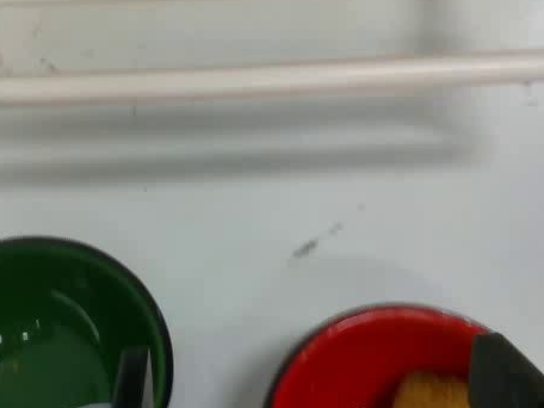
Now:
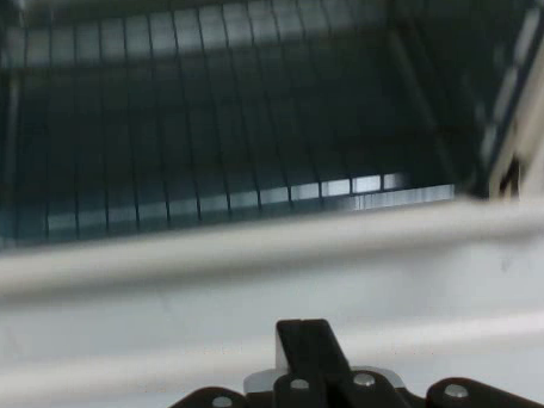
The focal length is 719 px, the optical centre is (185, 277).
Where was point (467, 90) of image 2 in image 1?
out of view
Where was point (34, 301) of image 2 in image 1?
out of view
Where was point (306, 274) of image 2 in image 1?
out of view
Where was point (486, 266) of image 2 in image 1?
out of view
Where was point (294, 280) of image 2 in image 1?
out of view
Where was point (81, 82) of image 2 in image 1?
out of view
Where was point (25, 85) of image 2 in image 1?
out of view
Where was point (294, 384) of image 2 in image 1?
on the gripper
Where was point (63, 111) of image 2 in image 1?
out of view
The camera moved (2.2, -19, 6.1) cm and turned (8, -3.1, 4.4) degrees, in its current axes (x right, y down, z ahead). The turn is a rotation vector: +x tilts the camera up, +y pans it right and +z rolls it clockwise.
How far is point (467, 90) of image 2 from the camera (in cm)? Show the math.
In image 1: out of view, so can't triangulate
Estimated depth: about 55.7 cm
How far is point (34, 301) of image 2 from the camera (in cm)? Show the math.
In image 1: out of view, so can't triangulate
Estimated depth: about 59.1 cm
